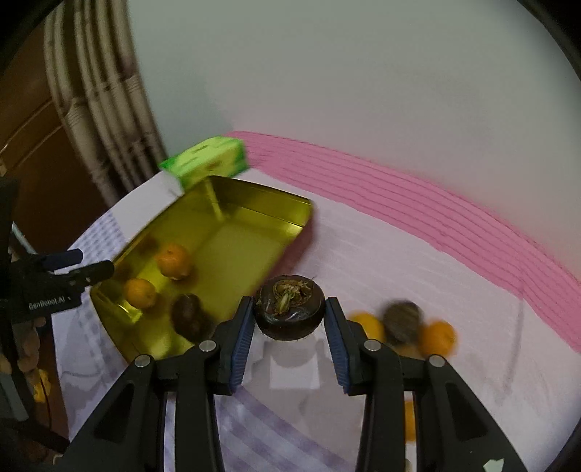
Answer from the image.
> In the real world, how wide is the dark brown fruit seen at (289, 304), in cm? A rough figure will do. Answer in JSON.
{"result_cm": 3}
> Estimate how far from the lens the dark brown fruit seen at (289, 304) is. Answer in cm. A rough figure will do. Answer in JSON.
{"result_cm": 11}
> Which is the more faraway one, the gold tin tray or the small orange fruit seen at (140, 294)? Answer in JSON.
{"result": "gold tin tray"}
